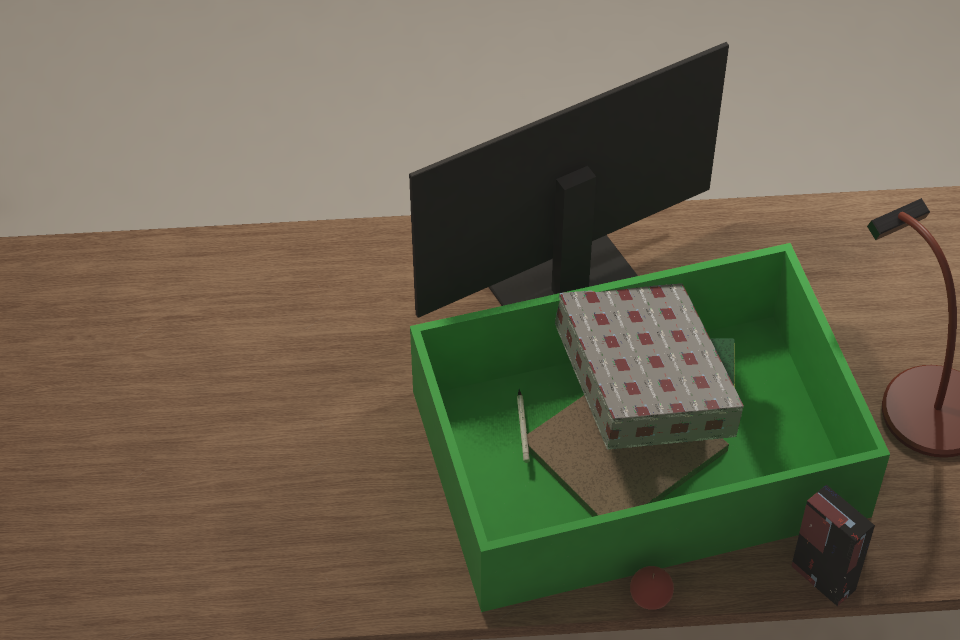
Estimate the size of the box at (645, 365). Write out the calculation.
Physical size: about 20.9 cm
Opposite edges: (583, 391), (709, 339)
Apparent size = sqrt((709 - 583)^2 + (391 - 339)^2) = 136 px
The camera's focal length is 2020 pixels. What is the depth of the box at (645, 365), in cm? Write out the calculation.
Distance = focal length * physical size / apparent size = 2020 * 20.9 / 136 = 310.4 cm
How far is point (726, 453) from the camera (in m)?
3.058
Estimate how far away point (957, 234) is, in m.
3.319
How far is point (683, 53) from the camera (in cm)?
444.5
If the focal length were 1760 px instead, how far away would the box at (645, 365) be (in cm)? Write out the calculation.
Distance = focal length * physical size / apparent size = 1760 * 20.9 / 136 = 270.5 cm
